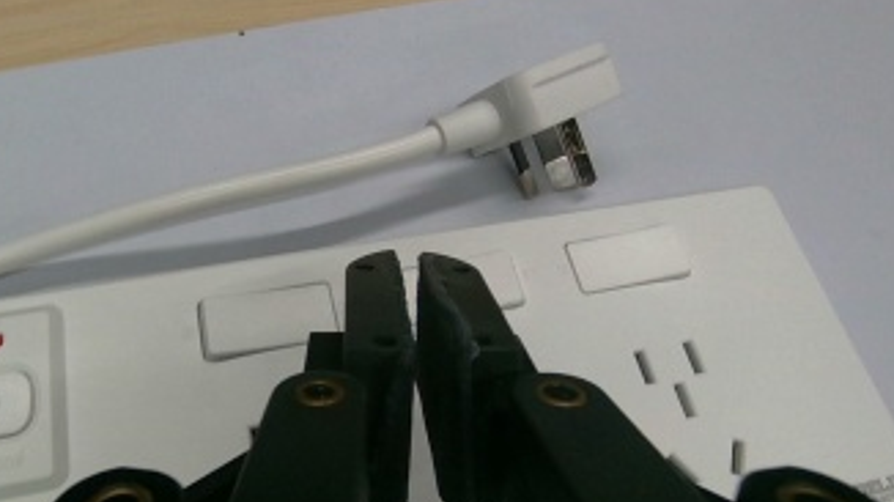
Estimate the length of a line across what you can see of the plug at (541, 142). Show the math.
Actual span ≈ 3.3 cm
Edges: (514, 74), (559, 186)
Apparent span = √((559 − 514)² + (186 − 74)²) = 121 px
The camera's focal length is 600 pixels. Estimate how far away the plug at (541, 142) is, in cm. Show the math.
Depth = focal length × actual span ÷ apparent span = 600 × 3.3 ÷ 121 = 16.4 cm
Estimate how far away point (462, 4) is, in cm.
21.0
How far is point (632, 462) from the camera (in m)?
0.06
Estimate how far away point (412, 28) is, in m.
0.20
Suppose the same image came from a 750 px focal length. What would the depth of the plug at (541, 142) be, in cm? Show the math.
Depth = focal length × actual span ÷ apparent span = 750 × 3.3 ÷ 121 = 20.5 cm
